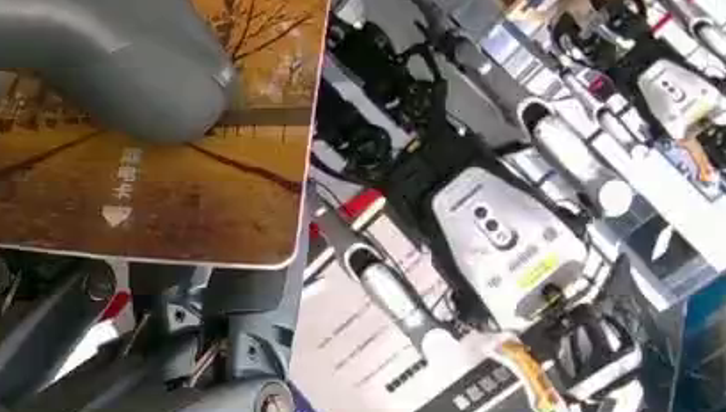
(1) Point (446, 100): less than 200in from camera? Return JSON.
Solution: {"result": true}
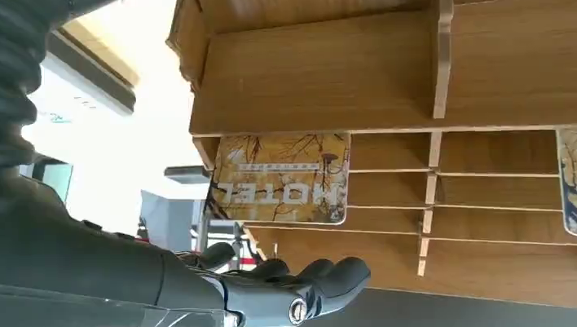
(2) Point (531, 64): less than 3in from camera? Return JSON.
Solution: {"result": false}
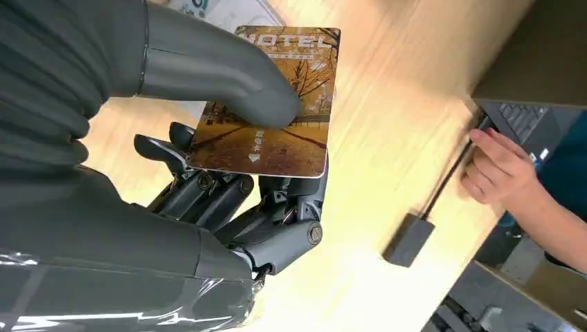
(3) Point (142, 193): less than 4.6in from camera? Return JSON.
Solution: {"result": false}
